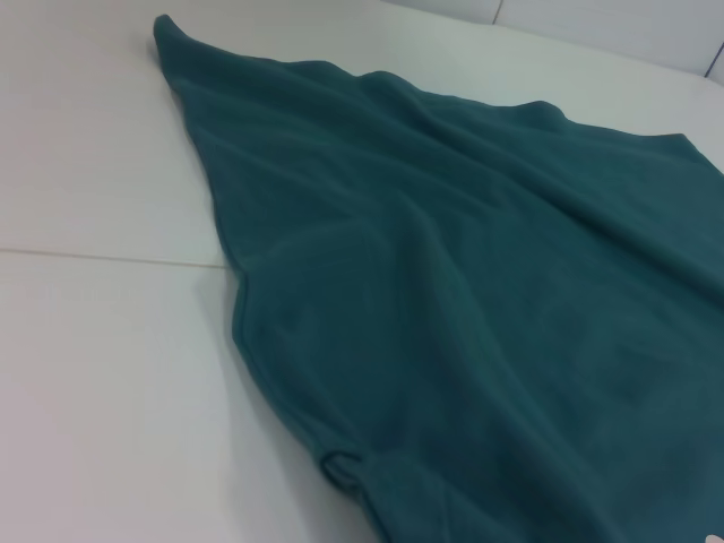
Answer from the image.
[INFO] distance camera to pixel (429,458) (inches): 9.9
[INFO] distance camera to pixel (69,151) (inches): 14.3
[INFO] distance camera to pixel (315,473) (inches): 9.5
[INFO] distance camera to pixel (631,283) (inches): 16.6
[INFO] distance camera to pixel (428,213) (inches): 16.3
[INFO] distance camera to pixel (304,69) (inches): 20.8
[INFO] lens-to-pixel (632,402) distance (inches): 12.8
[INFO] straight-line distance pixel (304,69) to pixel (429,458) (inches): 14.2
